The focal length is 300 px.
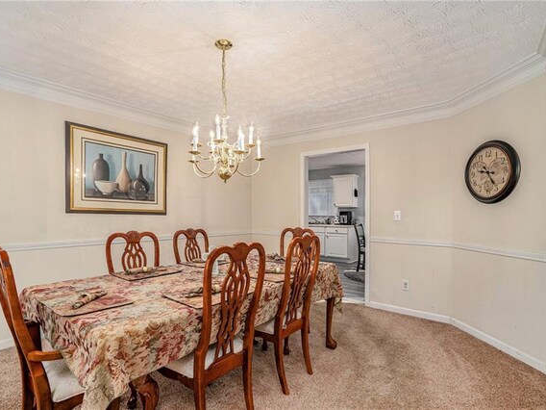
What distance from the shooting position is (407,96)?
315 cm

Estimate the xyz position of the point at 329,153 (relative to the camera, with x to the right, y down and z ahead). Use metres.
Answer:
(0.79, -0.72, 4.26)

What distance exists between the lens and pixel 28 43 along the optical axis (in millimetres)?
2121

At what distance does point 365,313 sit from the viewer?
3.63 meters

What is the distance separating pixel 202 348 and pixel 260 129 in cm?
336

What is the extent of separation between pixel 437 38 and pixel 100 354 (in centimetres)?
264

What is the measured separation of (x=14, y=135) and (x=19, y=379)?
2.00m

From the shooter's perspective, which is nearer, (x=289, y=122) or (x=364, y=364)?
(x=364, y=364)

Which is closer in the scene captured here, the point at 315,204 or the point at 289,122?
the point at 289,122

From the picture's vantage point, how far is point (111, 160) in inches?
129

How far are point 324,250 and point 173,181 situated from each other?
465 cm

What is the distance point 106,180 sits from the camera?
10.7 ft

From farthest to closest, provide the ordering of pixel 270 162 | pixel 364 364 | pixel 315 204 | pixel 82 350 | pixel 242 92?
pixel 315 204
pixel 270 162
pixel 242 92
pixel 364 364
pixel 82 350

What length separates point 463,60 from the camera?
2.38m

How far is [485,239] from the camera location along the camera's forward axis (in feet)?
9.44

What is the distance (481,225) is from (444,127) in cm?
116

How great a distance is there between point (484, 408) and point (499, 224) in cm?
155

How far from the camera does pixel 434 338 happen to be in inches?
115

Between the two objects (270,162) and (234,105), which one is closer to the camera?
(234,105)

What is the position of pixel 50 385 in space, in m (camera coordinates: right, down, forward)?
(-1.01, 0.81, 1.35)

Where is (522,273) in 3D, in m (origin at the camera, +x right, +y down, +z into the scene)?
(2.04, 0.56, 2.50)

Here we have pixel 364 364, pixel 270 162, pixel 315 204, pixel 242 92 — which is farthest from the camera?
pixel 315 204

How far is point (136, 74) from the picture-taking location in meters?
2.61
